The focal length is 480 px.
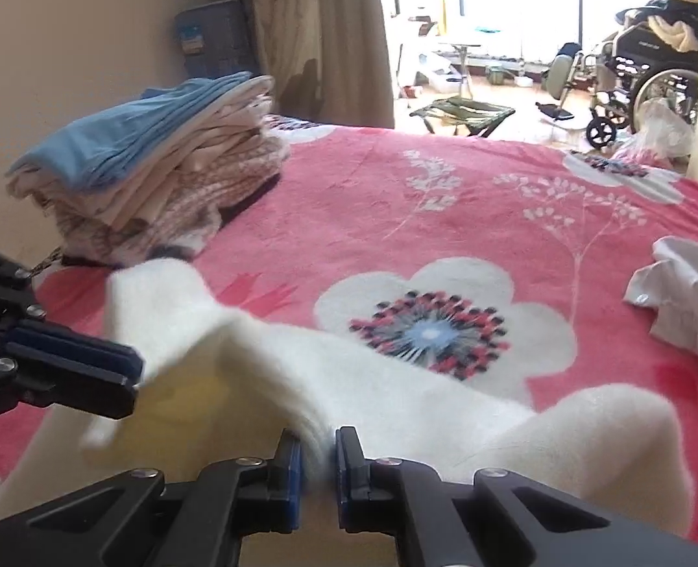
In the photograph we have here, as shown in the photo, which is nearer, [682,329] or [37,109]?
[682,329]

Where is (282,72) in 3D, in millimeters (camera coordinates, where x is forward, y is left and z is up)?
(1558, 223, 742)

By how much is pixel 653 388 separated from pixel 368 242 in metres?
0.32

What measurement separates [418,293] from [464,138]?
1.249 ft

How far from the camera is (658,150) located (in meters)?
1.37

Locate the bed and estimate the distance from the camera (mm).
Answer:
[452, 217], 537 mm

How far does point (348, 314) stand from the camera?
42.3 centimetres

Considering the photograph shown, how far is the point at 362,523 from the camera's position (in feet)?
0.28

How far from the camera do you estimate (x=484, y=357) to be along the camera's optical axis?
1.206 ft

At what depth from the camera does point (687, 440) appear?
0.28 m

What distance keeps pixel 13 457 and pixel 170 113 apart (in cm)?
38.9

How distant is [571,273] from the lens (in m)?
0.44

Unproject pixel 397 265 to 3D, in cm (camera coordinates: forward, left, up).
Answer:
(47.7, -4.8, 1.8)

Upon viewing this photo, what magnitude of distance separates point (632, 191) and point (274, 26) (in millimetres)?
1305

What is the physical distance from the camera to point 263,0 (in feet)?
4.46

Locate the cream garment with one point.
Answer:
(296, 359)

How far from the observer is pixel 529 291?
42.7cm

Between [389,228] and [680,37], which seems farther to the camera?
[680,37]

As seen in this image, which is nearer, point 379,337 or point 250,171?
point 379,337
